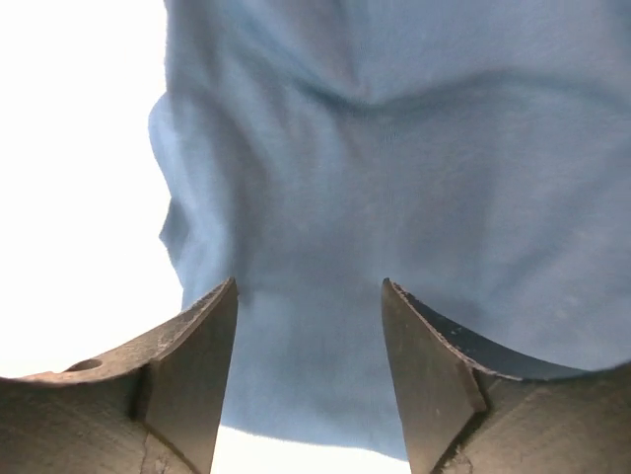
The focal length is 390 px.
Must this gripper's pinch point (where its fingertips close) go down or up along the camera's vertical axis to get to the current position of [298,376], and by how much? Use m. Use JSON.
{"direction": "down", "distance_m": 0.049}

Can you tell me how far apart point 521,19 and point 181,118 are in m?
0.155

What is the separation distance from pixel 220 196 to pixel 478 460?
15.3cm

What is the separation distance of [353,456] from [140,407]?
160 millimetres

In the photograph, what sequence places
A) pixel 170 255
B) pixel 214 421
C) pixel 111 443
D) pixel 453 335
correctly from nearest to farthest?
pixel 111 443 → pixel 453 335 → pixel 214 421 → pixel 170 255

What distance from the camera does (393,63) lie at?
0.545 feet

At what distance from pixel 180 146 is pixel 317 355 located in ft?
0.402

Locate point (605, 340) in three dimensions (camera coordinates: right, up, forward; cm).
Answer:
(12.8, -4.5, 16.7)

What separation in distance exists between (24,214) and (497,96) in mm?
245

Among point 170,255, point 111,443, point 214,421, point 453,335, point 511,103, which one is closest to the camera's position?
point 111,443

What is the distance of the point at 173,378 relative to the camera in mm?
82

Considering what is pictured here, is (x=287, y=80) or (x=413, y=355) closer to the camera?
(x=413, y=355)

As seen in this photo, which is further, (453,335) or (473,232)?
(473,232)

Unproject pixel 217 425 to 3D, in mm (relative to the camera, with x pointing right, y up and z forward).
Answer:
(-30, -58, 119)

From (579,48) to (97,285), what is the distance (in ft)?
0.825

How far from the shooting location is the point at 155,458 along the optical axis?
7.4 centimetres

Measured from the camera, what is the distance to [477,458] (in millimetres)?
68

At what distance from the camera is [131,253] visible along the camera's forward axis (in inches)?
7.87

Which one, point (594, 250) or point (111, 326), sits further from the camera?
point (111, 326)

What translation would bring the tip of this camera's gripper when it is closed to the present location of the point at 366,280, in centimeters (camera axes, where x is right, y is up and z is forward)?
(2.7, 0.1, 3.2)

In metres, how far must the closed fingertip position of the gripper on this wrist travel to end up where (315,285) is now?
0.037

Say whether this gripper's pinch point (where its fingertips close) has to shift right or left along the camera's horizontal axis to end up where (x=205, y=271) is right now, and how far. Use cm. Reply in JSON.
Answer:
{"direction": "left", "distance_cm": 5.2}

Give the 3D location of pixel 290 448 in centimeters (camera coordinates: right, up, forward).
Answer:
(-1.2, -11.0, 20.0)

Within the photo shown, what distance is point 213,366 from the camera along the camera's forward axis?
4.48 inches

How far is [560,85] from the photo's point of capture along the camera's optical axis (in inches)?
6.16

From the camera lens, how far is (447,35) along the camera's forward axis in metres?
0.161

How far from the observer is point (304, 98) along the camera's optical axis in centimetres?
17.5
